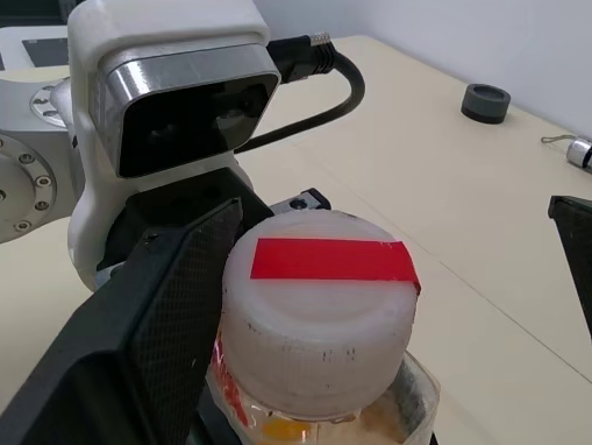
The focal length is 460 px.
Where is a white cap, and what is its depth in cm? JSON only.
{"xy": [313, 347], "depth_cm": 8.0}
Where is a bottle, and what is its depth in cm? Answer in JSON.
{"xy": [313, 371], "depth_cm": 8.1}
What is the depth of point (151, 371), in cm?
6.2
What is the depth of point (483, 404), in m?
0.273
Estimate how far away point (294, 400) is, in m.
0.084
